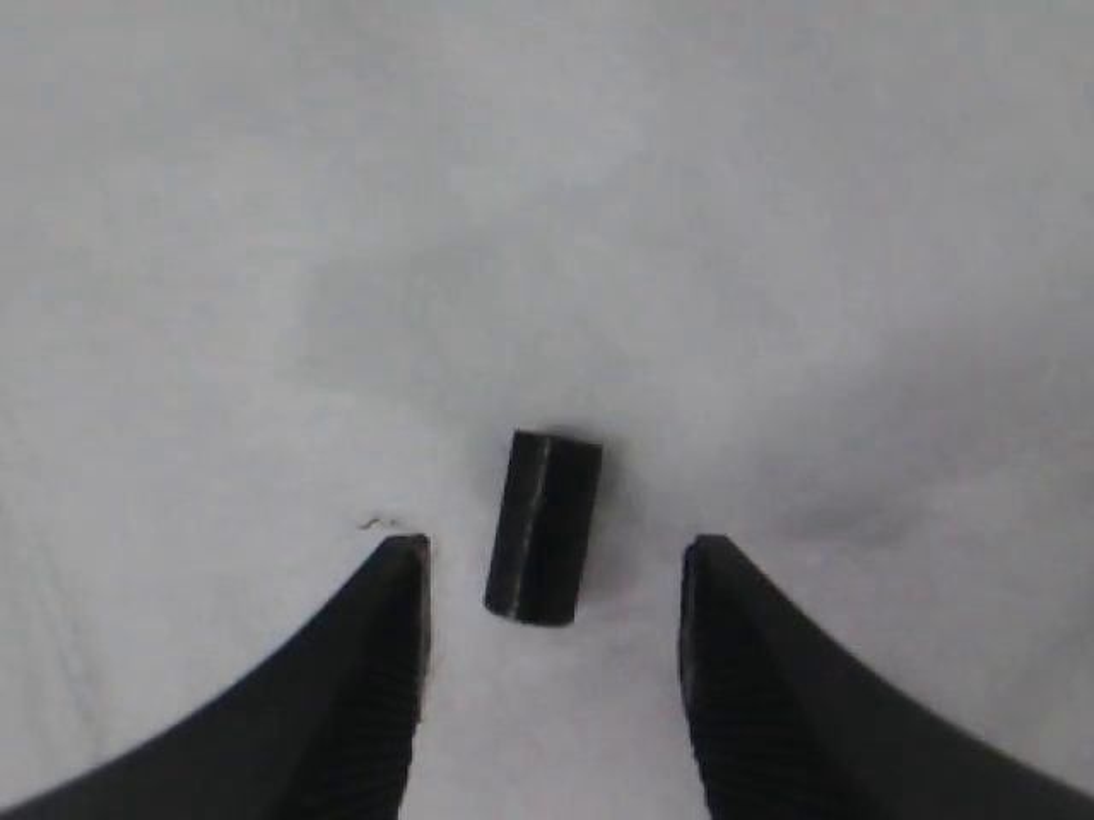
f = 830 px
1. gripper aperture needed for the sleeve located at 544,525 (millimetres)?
Around 18 millimetres across.
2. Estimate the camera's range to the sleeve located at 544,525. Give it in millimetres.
158 millimetres.
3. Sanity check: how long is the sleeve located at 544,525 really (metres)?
close to 0.036 metres
